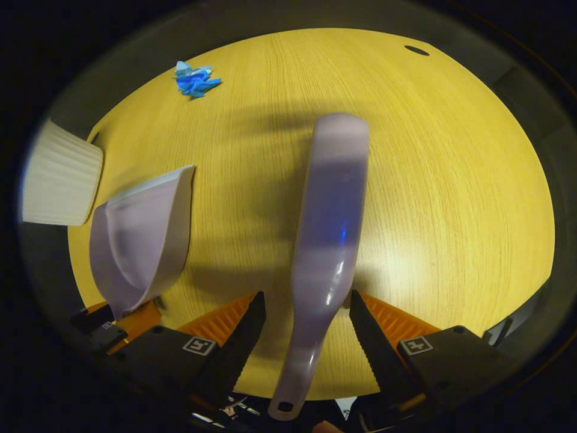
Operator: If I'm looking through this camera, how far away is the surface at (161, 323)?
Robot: 17.3 cm.
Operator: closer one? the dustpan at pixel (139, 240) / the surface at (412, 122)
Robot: The surface at (412, 122).
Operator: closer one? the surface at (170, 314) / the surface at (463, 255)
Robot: The surface at (463, 255).
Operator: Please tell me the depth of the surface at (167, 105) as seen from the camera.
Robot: 22.3 cm.
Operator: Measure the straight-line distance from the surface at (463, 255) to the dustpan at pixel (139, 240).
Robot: 35.9 cm.
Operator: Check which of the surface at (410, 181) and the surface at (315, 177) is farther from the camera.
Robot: The surface at (410, 181).
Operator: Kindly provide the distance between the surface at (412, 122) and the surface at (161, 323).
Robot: 40.0 cm.
